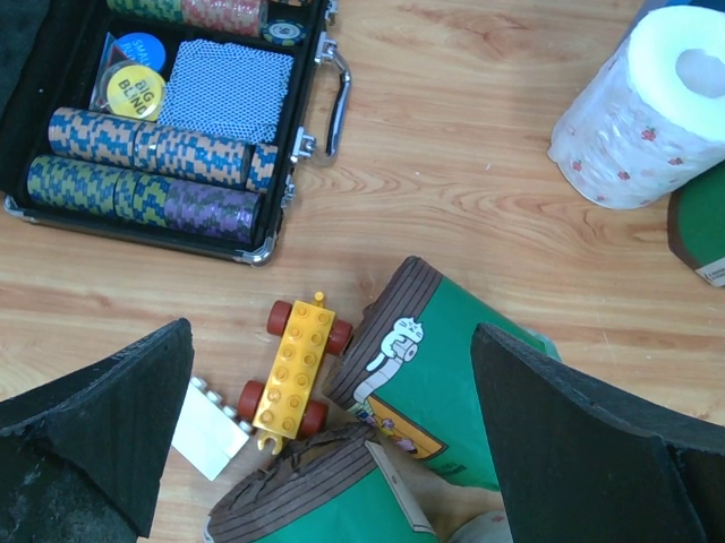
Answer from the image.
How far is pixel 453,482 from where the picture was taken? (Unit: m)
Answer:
0.31 m
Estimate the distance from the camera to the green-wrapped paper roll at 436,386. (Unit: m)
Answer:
0.29 m
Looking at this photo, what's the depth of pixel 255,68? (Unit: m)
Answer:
0.42 m
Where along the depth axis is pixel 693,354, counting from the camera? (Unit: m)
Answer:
0.41 m
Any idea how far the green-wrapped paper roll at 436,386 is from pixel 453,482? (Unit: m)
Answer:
0.07 m
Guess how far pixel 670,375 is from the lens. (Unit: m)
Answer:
0.41 m
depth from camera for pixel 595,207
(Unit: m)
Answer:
0.44 m
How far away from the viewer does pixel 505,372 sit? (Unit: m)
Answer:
0.12 m
